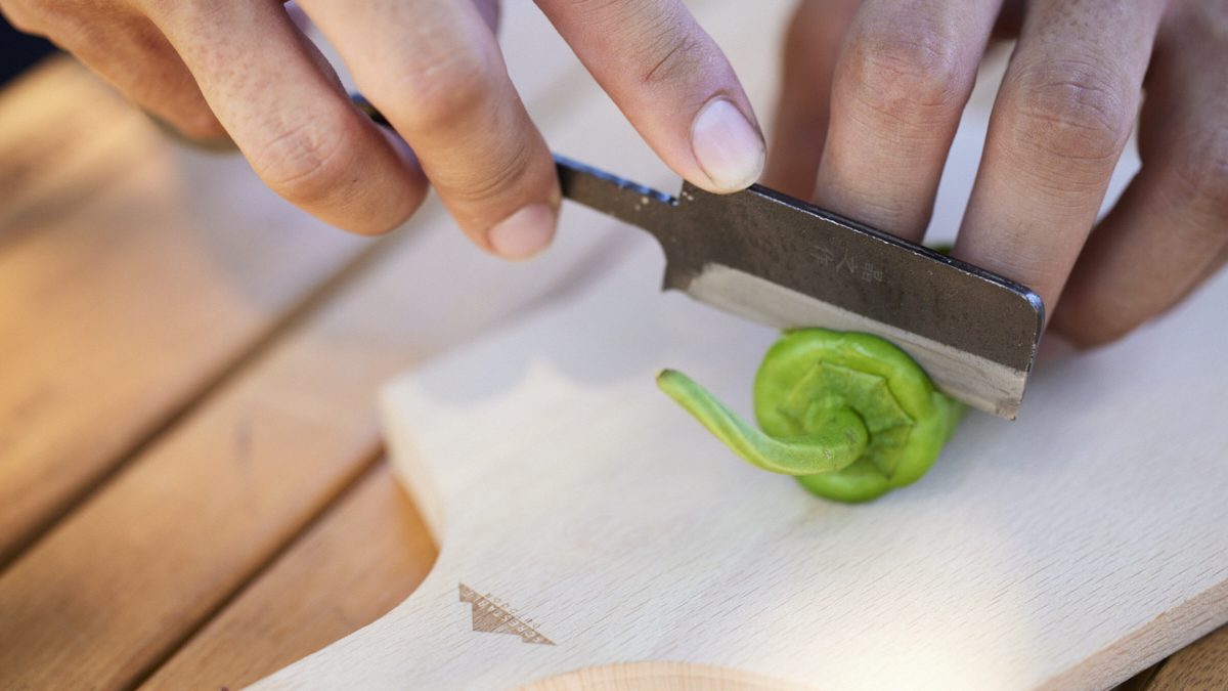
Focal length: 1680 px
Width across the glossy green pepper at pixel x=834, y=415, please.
2.4 cm
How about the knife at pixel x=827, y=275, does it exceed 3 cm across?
No
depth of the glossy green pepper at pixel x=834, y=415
24.8 cm
